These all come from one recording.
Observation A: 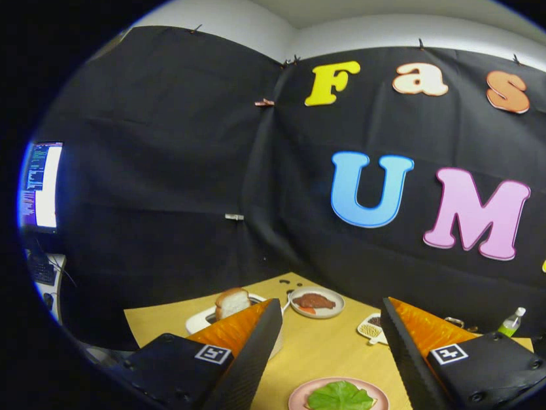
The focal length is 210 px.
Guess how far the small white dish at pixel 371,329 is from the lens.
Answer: around 48.1cm
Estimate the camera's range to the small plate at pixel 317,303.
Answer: around 63.9cm
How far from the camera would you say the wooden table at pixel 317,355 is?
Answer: around 40.2cm
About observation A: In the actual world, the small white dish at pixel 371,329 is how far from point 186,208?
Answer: around 88.7cm
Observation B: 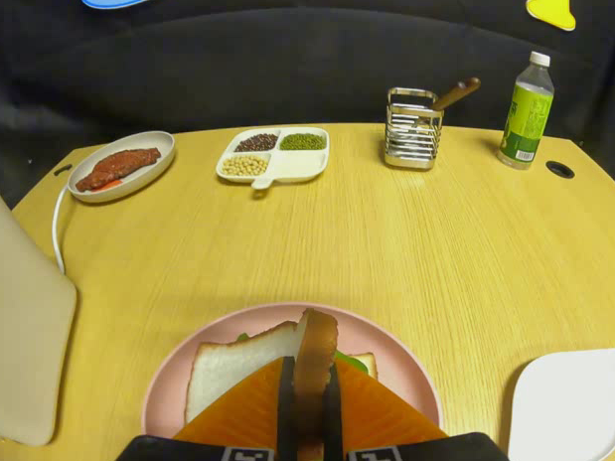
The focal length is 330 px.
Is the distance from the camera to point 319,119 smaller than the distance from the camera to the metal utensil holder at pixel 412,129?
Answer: no
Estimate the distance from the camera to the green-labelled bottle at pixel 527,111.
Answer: around 35.1cm
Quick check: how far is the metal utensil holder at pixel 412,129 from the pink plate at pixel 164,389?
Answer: around 42.4cm
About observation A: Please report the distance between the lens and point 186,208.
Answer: around 91.8cm
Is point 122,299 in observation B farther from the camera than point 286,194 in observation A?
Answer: no
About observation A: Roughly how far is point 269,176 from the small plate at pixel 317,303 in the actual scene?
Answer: around 70.9cm
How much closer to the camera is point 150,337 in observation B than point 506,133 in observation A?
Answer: 9.1cm
